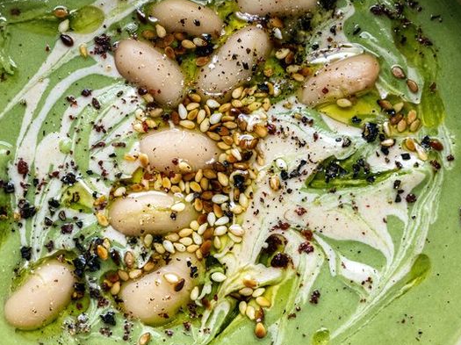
Along the camera's viewing axis, the white bean at pixel <149, 214> is 0.302 m out.
Point <300, 223> is at a depth of 0.305 m.
The image puts point <66, 185> at a depth of 0.307 m.
